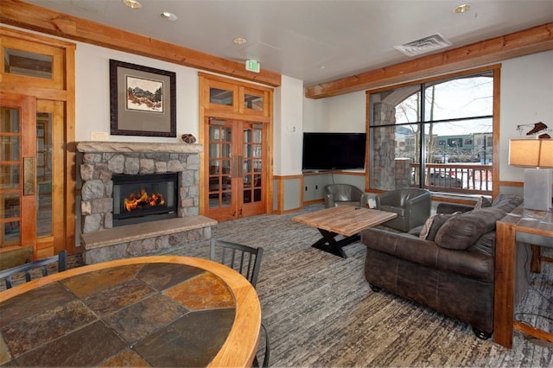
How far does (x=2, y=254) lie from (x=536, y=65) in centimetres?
766

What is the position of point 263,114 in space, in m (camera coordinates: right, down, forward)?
(-0.27, -1.50, 5.93)

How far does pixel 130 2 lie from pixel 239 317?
360cm

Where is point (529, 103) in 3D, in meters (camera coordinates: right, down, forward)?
(3.89, -1.24, 4.22)

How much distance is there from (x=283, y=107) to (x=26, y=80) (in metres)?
4.18

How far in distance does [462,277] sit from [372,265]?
2.38 ft

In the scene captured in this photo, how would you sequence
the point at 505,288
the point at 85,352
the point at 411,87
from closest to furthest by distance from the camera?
the point at 85,352, the point at 505,288, the point at 411,87

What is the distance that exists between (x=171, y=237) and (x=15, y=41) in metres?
3.01

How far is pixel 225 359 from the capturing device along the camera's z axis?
0.85m

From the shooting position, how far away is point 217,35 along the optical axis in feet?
13.0

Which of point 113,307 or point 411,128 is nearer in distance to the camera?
point 113,307

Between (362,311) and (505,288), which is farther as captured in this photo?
(362,311)

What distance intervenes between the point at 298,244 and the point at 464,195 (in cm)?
343

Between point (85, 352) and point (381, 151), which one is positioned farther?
point (381, 151)

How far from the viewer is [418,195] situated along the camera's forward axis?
15.2 ft

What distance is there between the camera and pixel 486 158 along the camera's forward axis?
188 inches

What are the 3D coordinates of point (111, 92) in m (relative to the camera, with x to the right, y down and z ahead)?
(-2.35, -1.31, 3.90)

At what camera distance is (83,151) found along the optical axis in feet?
11.5

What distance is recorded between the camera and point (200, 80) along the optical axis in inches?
191

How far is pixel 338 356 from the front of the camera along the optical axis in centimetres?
180

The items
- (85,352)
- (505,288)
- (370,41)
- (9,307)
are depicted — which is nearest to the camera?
(85,352)

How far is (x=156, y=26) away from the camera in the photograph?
3.67 m

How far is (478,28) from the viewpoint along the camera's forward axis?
3695mm
